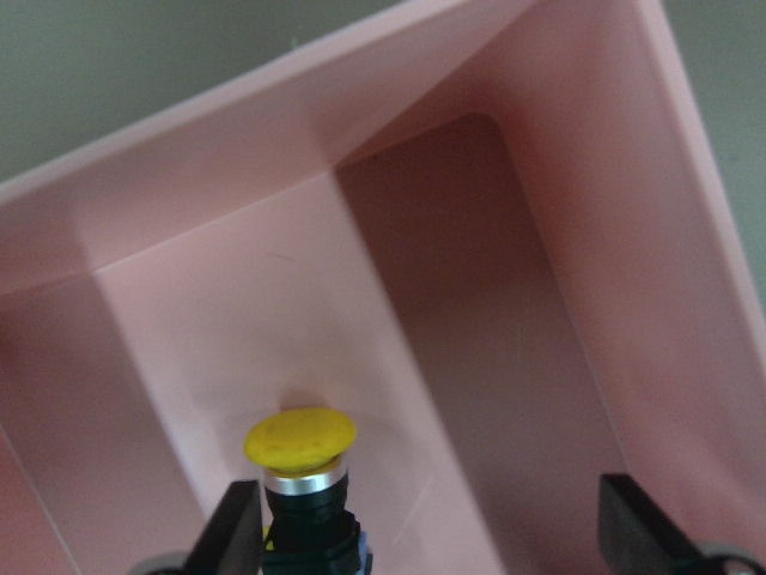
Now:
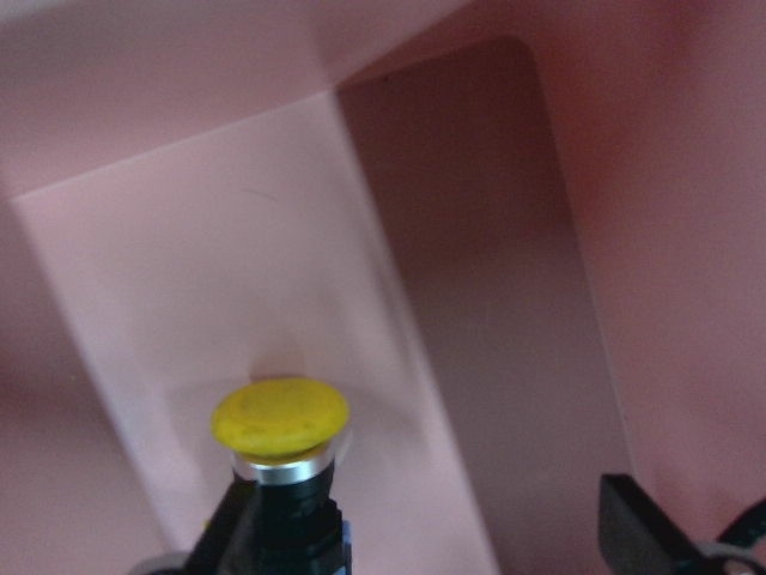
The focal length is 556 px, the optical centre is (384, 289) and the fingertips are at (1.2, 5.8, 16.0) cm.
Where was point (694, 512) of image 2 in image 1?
[686, 509]
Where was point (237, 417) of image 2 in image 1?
[263, 438]
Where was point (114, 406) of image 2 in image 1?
[173, 434]
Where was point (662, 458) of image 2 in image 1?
[652, 459]
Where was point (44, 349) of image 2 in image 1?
[119, 388]
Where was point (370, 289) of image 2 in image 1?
[375, 329]
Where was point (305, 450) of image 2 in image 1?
[319, 464]
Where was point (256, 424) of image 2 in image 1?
[277, 443]
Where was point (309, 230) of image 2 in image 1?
[321, 284]
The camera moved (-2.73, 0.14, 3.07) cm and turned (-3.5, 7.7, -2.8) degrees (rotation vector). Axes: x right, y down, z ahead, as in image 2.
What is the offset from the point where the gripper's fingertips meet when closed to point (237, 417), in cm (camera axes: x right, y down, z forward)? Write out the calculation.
Match in image 1: (263, 438)
Lens distortion: small
Without the rotation = (263, 438) rotated by (3.5, -7.7, 2.8) degrees = (178, 399)
Disparity in x = 178 − 237 = -59 px
Pixels from centre = 178 − 384 = -206 px
Depth = (focal length × move right − pixels from centre × move ahead) / disparity = (556 × (-2.73) − (-206) × 3.07) / (-59) = (-1517.88 − (-632.42)) / (-59) = -885.46 / (-59) = 15.0 cm
Right of the camera = (x − centre x) × depth / focal length = (237 − 384) × 15.0 / 556 = -4.0 cm
Down from the camera = (y − centre y) × depth / focal length = (417 − 289) × 15.0 / 556 = 3.5 cm
Offset = (right, down, depth) − fingertips = (-4.0, 3.5, 15.0) − (1.2, 5.8, 16.0) = (-5.2, -2.3, -1.0) cm
If I closed now, would that point be between the fingertips? no
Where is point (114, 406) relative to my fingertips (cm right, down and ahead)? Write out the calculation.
Match in image 1: (173, 434)
Lens distortion: small
Without the rotation = (173, 434) rotated by (3.5, -7.7, 2.8) degrees = (80, 393)
Disparity in x = 80 − 114 = -34 px
Pixels from centre = 80 − 384 = -304 px
Depth = (focal length × move right − pixels from centre × move ahead) / disparity = (556 × (-2.73) − (-304) × 3.07) / (-34) = (-1517.88 − (-933.28)) / (-34) = -584.6 / (-34) = 17.2 cm
Right of the camera = (x − centre x) × depth / focal length = (114 − 384) × 17.2 / 556 = -8.4 cm
Down from the camera = (y − centre y) × depth / focal length = (406 − 289) × 17.2 / 556 = 3.6 cm
Offset = (right, down, depth) − fingertips = (-8.4, 3.6, 17.2) − (1.2, 5.8, 16.0) = (-9.6, -2.2, 1.2) cm
If I closed now, would that point be between the fingertips? no
